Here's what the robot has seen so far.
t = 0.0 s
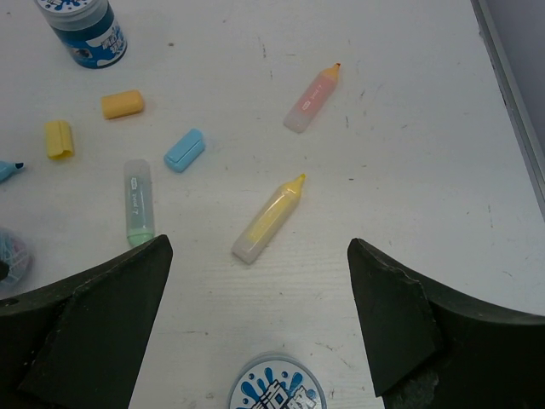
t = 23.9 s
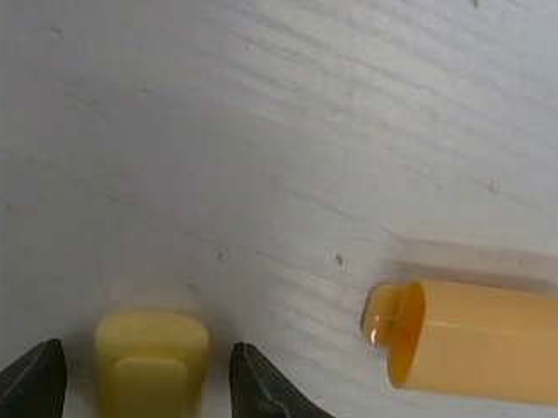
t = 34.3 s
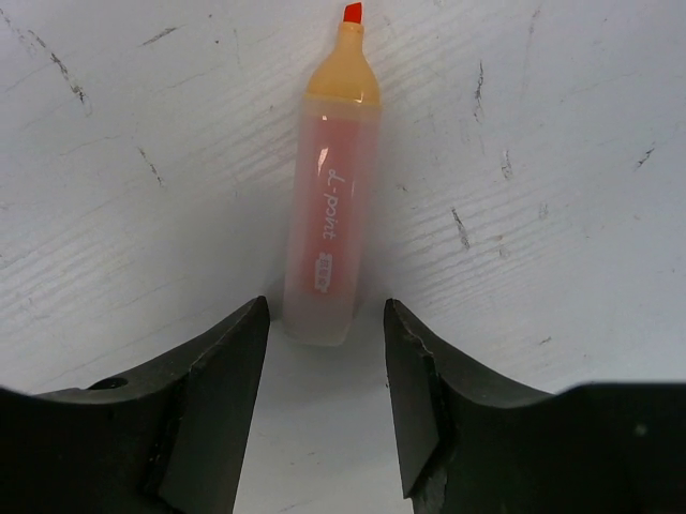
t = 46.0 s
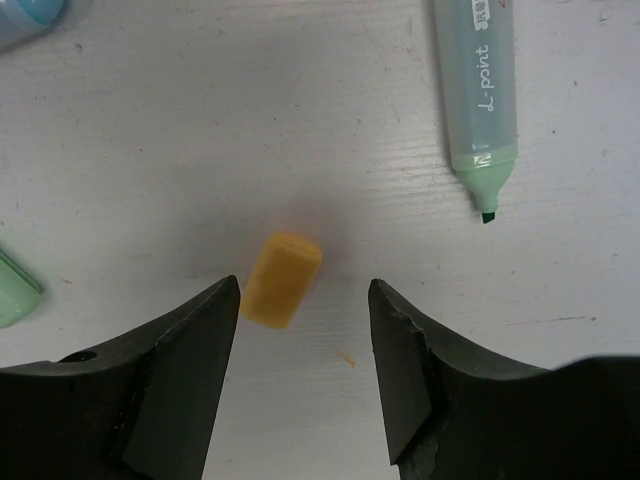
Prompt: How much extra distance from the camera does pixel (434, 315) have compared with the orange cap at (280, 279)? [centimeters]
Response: 2.7 centimeters

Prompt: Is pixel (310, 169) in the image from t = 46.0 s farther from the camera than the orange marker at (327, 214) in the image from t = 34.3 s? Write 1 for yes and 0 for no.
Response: 1

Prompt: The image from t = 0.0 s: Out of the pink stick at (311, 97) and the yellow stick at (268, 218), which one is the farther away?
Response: the pink stick

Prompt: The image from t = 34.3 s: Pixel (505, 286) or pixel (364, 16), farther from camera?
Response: pixel (505, 286)

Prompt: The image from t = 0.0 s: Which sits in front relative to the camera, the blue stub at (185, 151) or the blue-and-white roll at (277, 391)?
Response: the blue-and-white roll

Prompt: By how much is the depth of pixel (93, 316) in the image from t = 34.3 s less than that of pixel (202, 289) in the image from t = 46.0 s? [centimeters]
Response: 2.7 centimeters

